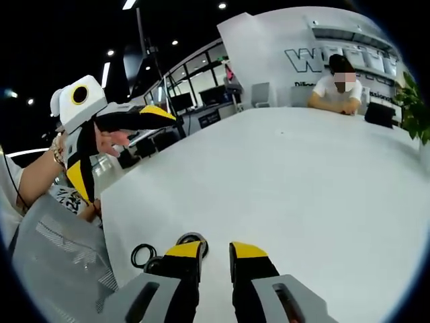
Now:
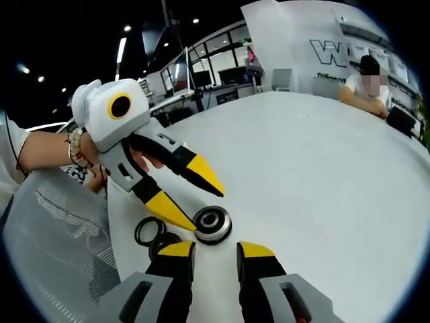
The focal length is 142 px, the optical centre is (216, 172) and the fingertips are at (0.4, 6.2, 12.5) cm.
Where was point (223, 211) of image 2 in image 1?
[200, 237]
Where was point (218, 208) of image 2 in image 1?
[196, 235]
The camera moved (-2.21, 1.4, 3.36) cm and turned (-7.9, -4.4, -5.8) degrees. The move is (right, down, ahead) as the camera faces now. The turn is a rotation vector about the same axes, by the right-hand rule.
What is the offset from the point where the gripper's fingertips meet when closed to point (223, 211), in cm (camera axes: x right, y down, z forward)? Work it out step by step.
Same point in image 1: (200, 237)
Lens distortion: too large to triangulate
Depth: about 14.8 cm
Right of the camera = (x - centre x) * depth / focal length = (223 - 216) * 14.8 / 142 = 0.7 cm
Down from the camera = (y - centre y) * depth / focal length = (211 - 172) * 14.8 / 142 = 4.1 cm
Offset = (right, down, depth) - fingertips = (0.7, 4.1, 14.8) - (0.4, 6.2, 12.5) = (0.3, -2.1, 2.3) cm
Would closing now pinch that exact spot? no
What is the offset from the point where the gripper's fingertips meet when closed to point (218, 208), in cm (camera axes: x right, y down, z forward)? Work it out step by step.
Same point in image 1: (196, 235)
Lens distortion: too large to triangulate
Depth: about 15.2 cm
Right of the camera = (x - centre x) * depth / focal length = (218 - 216) * 15.2 / 142 = 0.2 cm
Down from the camera = (y - centre y) * depth / focal length = (208 - 172) * 15.2 / 142 = 3.9 cm
Offset = (right, down, depth) - fingertips = (0.2, 3.9, 15.2) - (0.4, 6.2, 12.5) = (-0.2, -2.3, 2.7) cm
Would closing now pinch that exact spot? no
